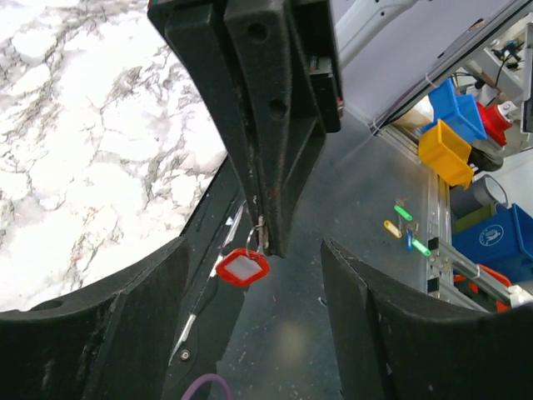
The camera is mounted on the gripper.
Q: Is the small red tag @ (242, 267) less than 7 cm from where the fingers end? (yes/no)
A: Yes.
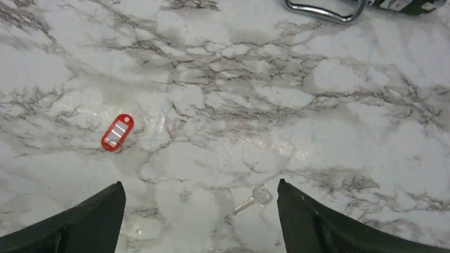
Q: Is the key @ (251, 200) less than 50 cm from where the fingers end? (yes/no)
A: Yes.
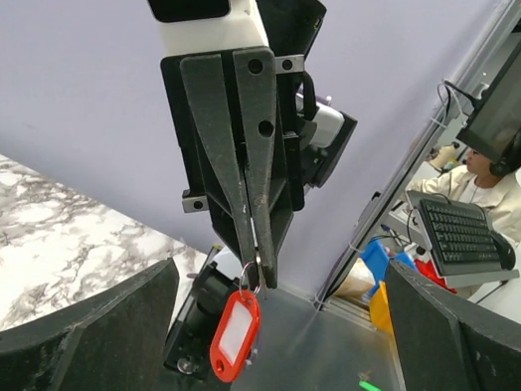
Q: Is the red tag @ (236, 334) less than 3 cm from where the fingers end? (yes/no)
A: No.
